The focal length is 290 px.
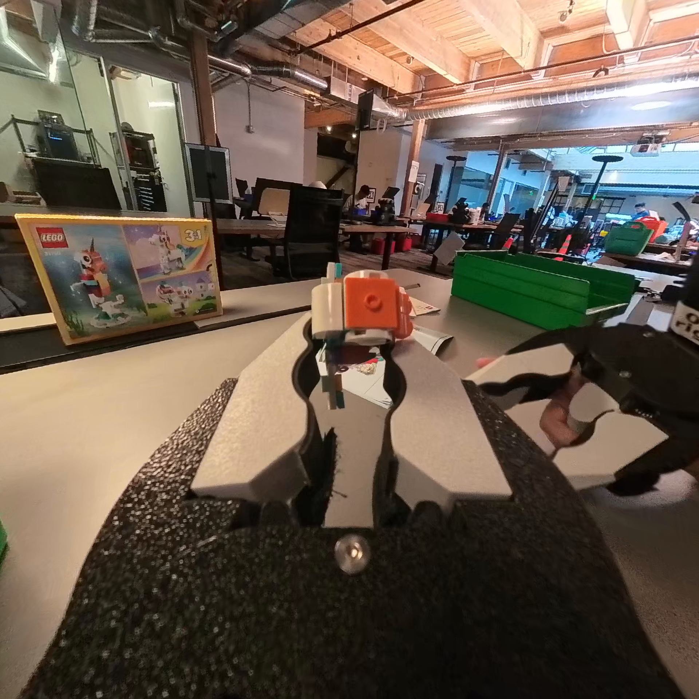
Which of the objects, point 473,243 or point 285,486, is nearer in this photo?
point 285,486

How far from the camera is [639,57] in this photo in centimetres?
402.8

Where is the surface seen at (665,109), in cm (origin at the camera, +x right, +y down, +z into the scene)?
(446.5, -339.4, 414.6)

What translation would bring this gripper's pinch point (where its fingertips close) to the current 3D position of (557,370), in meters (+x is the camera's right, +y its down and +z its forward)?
(0.142, 0.030, 0.048)

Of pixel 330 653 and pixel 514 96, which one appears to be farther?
pixel 514 96

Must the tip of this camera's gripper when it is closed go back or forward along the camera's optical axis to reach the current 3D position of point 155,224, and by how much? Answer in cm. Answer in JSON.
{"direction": "forward", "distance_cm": 21.6}

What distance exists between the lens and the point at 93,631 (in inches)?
1.74

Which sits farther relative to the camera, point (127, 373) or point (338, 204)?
point (338, 204)

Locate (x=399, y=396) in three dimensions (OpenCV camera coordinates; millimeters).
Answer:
(16, 15, 94)

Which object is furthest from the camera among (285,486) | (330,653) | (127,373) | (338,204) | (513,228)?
(513,228)

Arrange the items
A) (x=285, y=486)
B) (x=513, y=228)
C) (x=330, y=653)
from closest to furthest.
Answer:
(x=330, y=653) < (x=285, y=486) < (x=513, y=228)

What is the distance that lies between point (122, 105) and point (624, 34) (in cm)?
696.0

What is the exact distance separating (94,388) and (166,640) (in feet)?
1.088

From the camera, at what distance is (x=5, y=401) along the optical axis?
26.0 cm

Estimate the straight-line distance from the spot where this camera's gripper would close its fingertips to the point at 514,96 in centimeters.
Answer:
683.3

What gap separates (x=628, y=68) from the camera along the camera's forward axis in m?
4.056

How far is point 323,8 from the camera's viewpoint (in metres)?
2.891

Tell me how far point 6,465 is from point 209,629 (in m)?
0.277

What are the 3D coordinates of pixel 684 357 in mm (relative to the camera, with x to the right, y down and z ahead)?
(210, 5, 184)

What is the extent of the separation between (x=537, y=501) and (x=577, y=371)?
21.0 centimetres

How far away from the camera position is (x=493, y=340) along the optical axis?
484mm

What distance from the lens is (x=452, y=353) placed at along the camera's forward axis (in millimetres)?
428

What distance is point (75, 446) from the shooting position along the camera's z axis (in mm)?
224

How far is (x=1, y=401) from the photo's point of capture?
0.851 feet

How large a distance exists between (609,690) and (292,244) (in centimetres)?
233.5

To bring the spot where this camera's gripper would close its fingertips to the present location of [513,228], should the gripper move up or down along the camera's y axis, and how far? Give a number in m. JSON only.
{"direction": "up", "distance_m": 1.838}

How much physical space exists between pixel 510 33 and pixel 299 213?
181.70 inches
